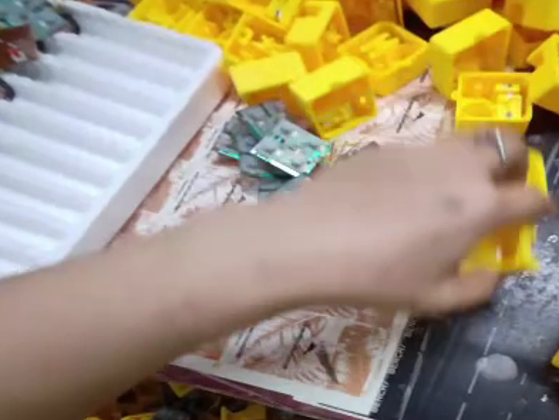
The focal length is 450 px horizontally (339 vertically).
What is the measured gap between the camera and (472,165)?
0.538 ft

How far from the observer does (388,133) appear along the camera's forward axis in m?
0.319

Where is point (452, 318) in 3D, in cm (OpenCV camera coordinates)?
(9.4, 7.7, 23.2)

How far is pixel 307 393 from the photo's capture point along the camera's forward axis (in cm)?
23.2

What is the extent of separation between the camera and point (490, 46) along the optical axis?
30.0cm

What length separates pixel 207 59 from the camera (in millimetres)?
363

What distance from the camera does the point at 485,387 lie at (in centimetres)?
20.1

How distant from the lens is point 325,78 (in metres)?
0.301

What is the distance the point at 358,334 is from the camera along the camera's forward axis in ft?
0.800

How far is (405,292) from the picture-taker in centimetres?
15.1
